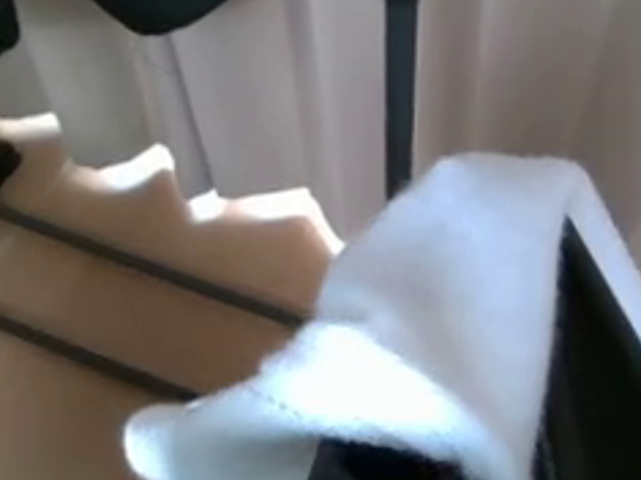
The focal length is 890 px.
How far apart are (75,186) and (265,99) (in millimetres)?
433

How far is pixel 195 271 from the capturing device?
4.542 ft

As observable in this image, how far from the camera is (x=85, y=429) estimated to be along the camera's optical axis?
1254 mm

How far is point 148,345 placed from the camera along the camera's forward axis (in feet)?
4.33

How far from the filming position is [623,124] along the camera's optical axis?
3.147ft

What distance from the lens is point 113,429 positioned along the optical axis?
1247 mm

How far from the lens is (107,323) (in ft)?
4.41

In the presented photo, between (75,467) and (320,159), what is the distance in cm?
53.1

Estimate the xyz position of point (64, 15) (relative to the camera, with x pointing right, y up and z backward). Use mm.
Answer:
(-333, 295, -1212)

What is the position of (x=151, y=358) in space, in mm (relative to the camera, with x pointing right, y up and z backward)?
(-239, -171, -1307)

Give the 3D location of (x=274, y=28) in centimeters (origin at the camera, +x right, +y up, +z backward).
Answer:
(-5.3, 25.7, -110.1)

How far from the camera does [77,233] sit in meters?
1.42

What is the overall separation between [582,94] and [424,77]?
0.609 feet

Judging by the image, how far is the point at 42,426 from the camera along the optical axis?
4.131 feet

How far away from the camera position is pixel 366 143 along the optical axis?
1.18 meters
